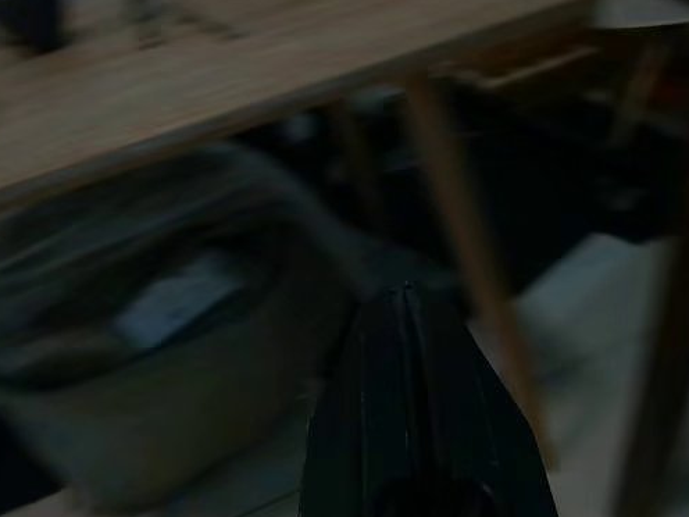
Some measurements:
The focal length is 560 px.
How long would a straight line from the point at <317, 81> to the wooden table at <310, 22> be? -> roughly 145 millimetres
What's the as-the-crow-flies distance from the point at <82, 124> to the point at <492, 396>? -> roughly 427 millimetres
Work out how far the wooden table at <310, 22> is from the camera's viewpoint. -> roughly 518 millimetres
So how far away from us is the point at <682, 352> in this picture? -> roughly 556 millimetres
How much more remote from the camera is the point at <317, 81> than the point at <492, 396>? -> roughly 328 millimetres
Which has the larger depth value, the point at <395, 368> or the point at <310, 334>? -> the point at <310, 334>
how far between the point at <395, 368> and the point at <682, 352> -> roughly 583 millimetres
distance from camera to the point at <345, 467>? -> roughly 70 millimetres
